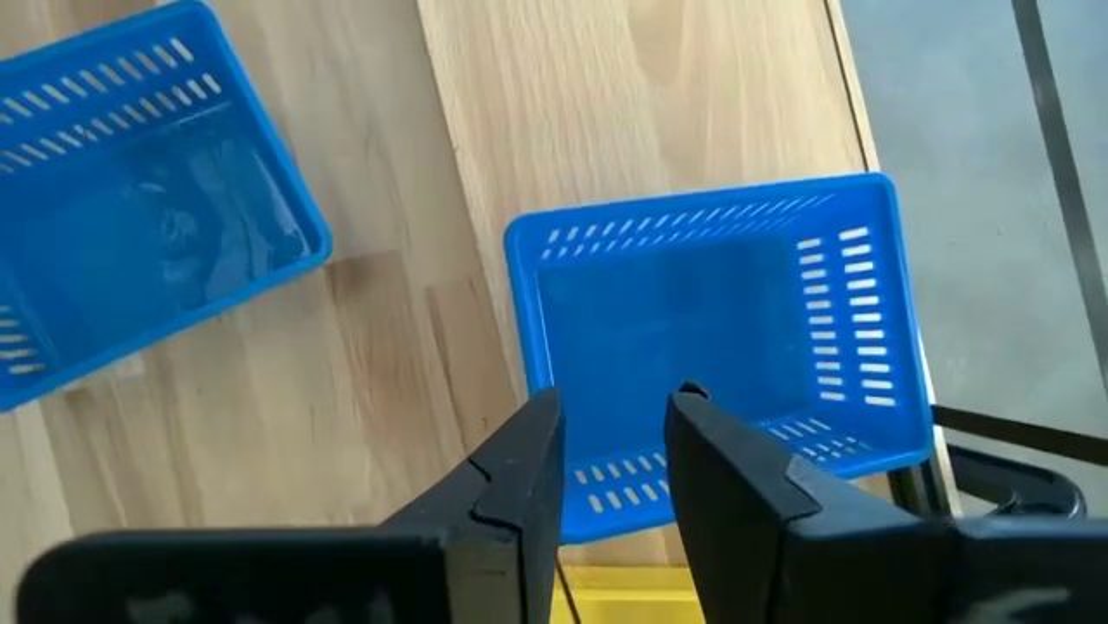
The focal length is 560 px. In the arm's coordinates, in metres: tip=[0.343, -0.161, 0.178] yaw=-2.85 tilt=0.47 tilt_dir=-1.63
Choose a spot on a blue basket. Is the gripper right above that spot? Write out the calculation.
Blue basket: at (710, 338)
Going straight down, the gripper lands at: (522, 377)
Gap right in the image ≈ 0.085 m
Gap up in the image ≈ 0.020 m
Image right, in the arm's axes = (cos(yaw), sin(yaw)) = (cos(-2.85), sin(-2.85)) = (-0.958, -0.287)
Image up, in the arm's axes = (-sin(yaw), cos(yaw)) = (0.287, -0.958)
Move = gap right × image right + gap up × image up = 0.085 × (-0.958, -0.287) + 0.020 × (0.287, -0.958) = (-0.076, -0.044) m
Target = tip + move = (0.343, -0.161) + (-0.076, -0.044) = (0.267, -0.205) m
Distance to move = √((-0.076)² + (-0.044)²) = 0.088 m
Lined up (within 0.02 m)? 0.088 ≥ 0.02, so no
